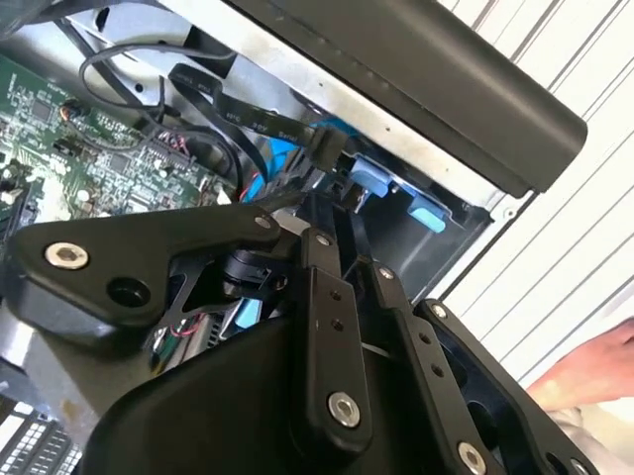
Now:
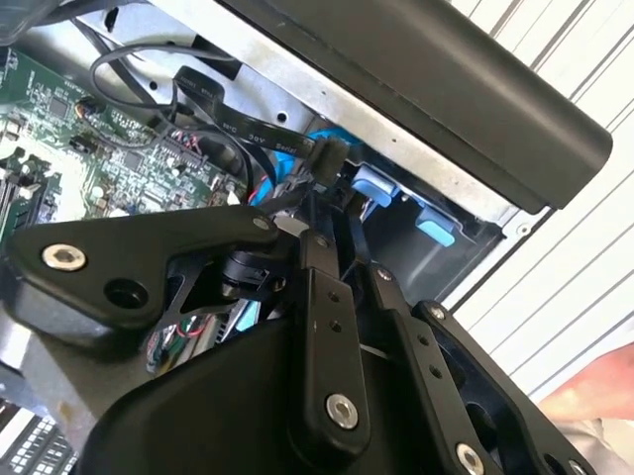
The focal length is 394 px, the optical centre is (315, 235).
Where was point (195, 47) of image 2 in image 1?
[187, 47]
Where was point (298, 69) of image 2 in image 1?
[296, 62]
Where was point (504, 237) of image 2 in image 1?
[492, 220]
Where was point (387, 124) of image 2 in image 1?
[381, 113]
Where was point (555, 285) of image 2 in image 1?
[535, 276]
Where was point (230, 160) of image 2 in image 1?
[217, 161]
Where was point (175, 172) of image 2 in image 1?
[163, 174]
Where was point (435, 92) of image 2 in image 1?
[425, 83]
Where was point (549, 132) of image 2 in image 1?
[530, 119]
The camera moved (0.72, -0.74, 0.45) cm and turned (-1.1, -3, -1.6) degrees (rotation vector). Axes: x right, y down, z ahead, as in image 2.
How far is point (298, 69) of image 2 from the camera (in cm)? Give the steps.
Match in image 1: (296, 62)
Lens distortion: small
Corrected for the turn = (296, 62) rotated by (1.1, 3, 1.6) degrees = (322, 53)
Shift in x = 322 − 298 = 24 px
Pixels from centre = 322 − 315 = 7 px
Depth = (focal length × move right − pixels from centre × move ahead) / shift = (394 × 0.72 − 7 × 0.45) / 24 = (283.68 − 3.15) / 24 = 280.53 / 24 = 11.7 cm
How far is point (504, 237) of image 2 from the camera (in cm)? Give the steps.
Match in image 1: (492, 220)
Lens distortion: small
Corrected for the turn = (492, 220) rotated by (1.1, 3, 1.6) degrees = (518, 217)
Shift in y = 217 − 237 = -20 px
Pixels from centre = 217 − 235 = -18 px
Depth = (focal length × move down − pixels from centre × move ahead) / shift = (394 × (-0.74) − (-18) × 0.45) / (-20) = (-291.56 − (-8.1)) / (-20) = -283.46 / (-20) = 14.2 cm
